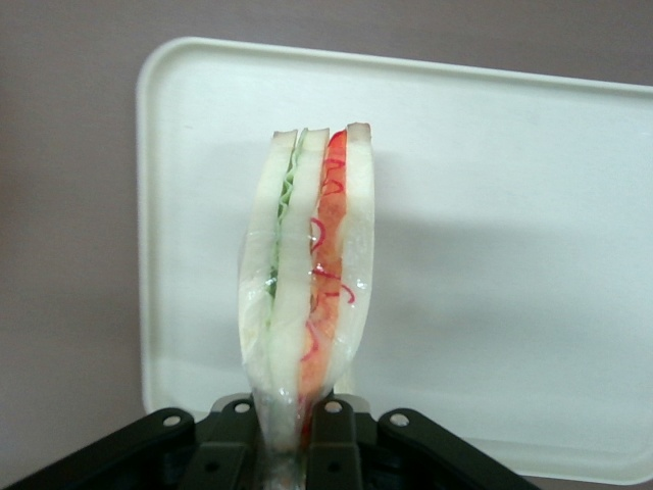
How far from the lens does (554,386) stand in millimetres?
280

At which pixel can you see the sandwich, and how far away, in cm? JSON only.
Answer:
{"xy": [305, 276], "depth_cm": 13.3}

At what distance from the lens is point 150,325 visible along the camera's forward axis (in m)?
0.273

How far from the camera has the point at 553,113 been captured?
0.235 metres

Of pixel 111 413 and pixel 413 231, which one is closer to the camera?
pixel 413 231

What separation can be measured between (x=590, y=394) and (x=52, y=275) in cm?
38.5

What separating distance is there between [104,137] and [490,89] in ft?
0.774

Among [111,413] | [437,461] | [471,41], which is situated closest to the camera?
[437,461]

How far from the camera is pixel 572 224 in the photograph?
25.0 cm

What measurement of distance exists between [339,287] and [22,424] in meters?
0.310

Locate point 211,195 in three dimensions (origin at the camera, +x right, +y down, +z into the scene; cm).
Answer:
(-7.5, -3.5, 25.1)

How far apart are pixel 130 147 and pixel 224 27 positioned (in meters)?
0.093

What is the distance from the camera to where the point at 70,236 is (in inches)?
10.25

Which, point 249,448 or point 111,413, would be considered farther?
point 111,413

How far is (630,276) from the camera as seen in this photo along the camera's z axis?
0.258 metres

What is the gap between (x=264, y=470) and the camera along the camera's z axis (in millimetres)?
116

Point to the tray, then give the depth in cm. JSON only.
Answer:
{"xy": [510, 255], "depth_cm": 25.6}

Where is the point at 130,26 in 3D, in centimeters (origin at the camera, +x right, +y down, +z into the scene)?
(-11.6, -13.0, 22.8)

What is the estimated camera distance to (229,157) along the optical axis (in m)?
0.245
